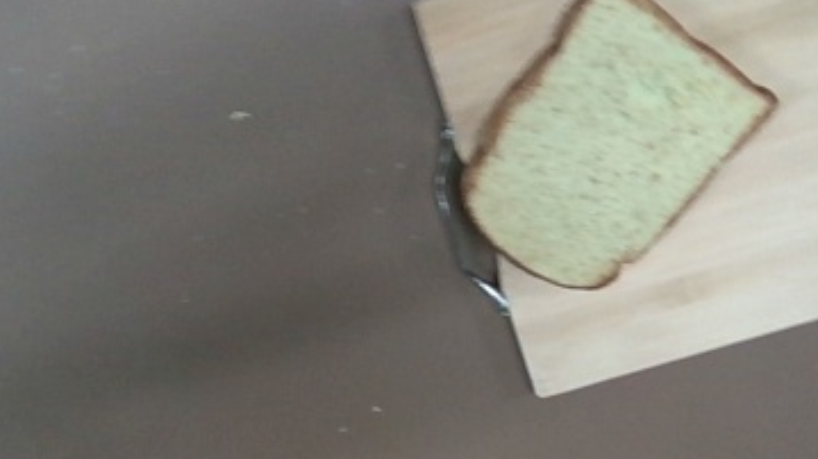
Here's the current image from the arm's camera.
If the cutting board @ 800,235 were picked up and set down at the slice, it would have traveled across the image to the left.
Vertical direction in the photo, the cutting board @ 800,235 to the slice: up.
